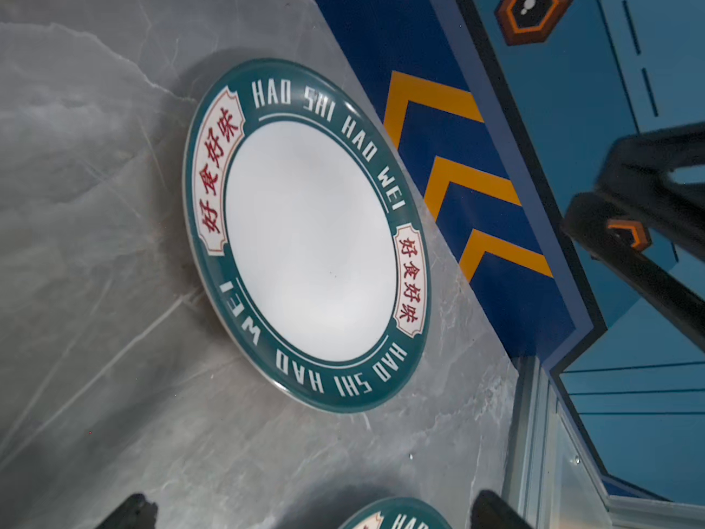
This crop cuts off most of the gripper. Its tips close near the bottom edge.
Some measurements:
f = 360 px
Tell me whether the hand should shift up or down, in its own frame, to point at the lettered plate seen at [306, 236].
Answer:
You'd move up.
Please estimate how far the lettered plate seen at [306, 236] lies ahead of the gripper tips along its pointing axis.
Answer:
It's 0.139 meters.
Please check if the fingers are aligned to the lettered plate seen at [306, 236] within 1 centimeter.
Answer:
No.
